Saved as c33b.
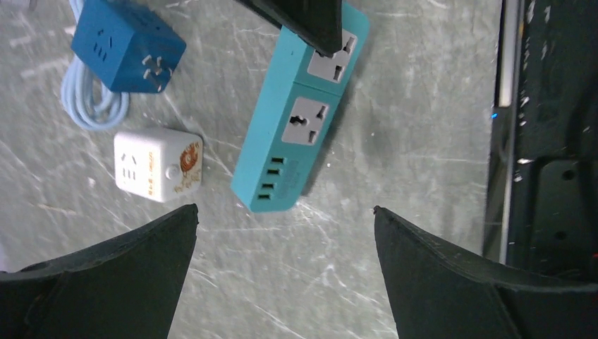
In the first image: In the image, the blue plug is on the left.
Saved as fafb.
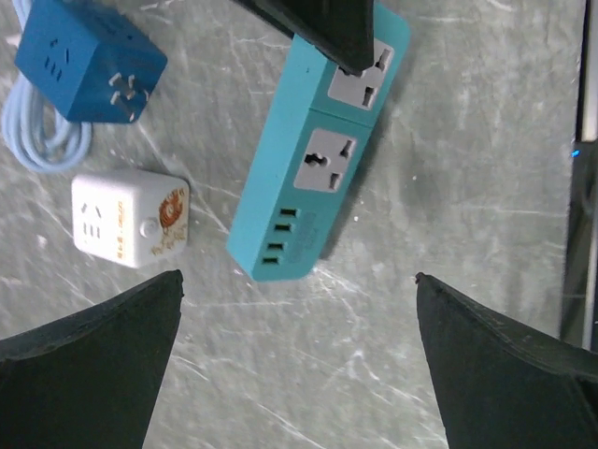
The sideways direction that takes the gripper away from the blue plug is right.
